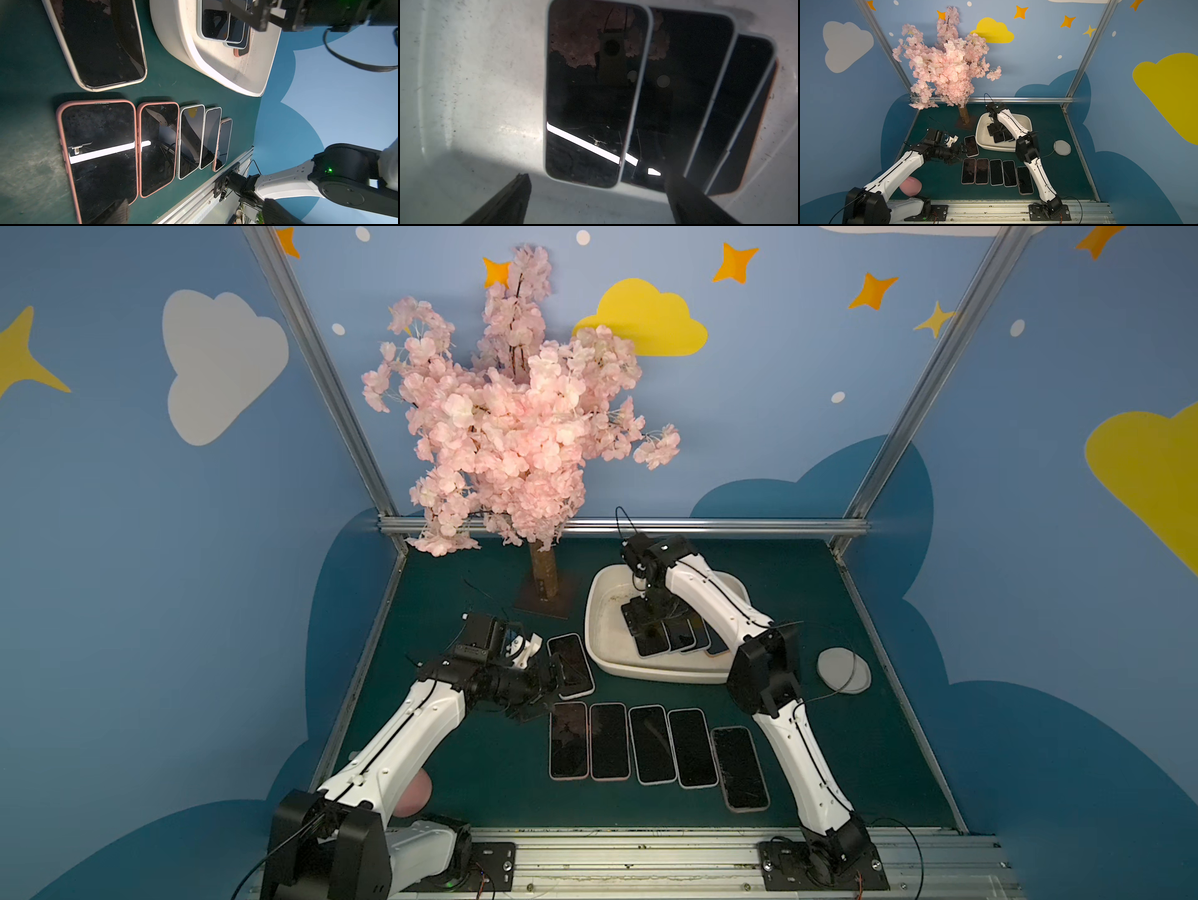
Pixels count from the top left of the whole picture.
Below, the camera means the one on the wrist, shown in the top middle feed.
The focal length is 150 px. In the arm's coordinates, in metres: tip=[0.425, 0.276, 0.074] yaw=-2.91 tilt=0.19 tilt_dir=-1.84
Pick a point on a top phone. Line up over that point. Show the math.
Top phone: at (595, 91)
Spot straight below the gripper: (592, 146)
Gap right in the picture ≈ 0.002 m
Gap up in the picture ≈ 0.048 m
Picture right, in the arm's axes = (cos(yaw), sin(yaw)) = (cos(-2.91), sin(-2.91)) = (-0.973, -0.230)
Picture up, in the arm's axes = (-sin(yaw), cos(yaw)) = (0.230, -0.973)
Move = gap right * picture right + gap up * picture up = 0.002 * (-0.973, -0.230) + 0.048 * (0.230, -0.973) = (0.009, -0.047) m
Goal = tip + move = (0.425, 0.276) + (0.009, -0.047) = (0.434, 0.229) m
Length of the move = sqrt(0.009^2 + (-0.047)^2) = 0.048 m
Lined up to begin with (within 0.02 m)? 0.048 >= 0.02, so no
